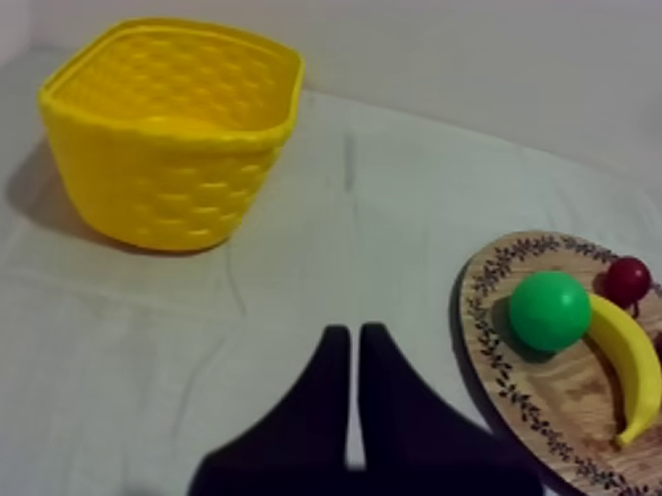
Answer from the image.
Input: I want to know how far pixel x=535, y=281 is from the camera.
(A) 549 mm
(B) 380 mm
(C) 792 mm
Output: (B) 380 mm
Input: How do pixel x=280, y=222 and pixel x=393, y=57 compare, which is closer to the camera?
(A) pixel x=280, y=222
(B) pixel x=393, y=57
Output: (A) pixel x=280, y=222
Input: Estimate depth: pixel x=571, y=450.
(A) 156 mm
(B) 318 mm
Output: (B) 318 mm
Input: Find the distance between pixel x=247, y=24 and the camera.
(A) 609 mm
(B) 1153 mm
(C) 2182 mm
(D) 4130 mm
Output: (A) 609 mm
